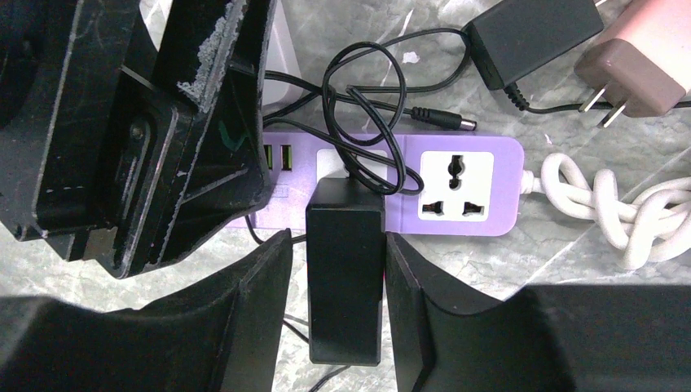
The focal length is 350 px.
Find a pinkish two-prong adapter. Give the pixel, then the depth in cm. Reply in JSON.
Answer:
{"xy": [644, 69], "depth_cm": 15.5}

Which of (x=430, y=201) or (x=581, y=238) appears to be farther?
(x=581, y=238)

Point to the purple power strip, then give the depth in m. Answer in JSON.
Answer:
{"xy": [488, 176], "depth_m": 0.166}

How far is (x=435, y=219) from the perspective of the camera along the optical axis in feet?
0.57

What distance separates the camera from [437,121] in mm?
184

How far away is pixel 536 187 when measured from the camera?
0.599 feet

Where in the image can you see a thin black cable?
[444,119]

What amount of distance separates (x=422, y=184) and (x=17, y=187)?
138mm

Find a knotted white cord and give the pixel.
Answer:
(612, 204)

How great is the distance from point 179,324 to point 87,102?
0.05 m

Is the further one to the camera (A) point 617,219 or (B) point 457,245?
(B) point 457,245

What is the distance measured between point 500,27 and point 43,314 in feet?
0.58

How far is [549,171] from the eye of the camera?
17.6 cm

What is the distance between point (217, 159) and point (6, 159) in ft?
0.18

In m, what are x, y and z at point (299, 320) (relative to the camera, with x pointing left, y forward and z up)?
(0.033, 0.225, -0.080)

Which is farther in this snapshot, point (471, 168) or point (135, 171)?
point (471, 168)

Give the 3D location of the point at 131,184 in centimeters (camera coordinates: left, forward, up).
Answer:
(5.5, 8.7, 0.3)

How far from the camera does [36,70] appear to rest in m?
0.07

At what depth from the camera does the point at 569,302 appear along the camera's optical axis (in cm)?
3.4

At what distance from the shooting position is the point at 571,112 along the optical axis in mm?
186

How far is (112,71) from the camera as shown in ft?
0.24

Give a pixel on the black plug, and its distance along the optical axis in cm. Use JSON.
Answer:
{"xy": [346, 285], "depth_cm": 13.5}

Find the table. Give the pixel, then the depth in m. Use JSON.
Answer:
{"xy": [505, 269], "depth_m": 0.208}
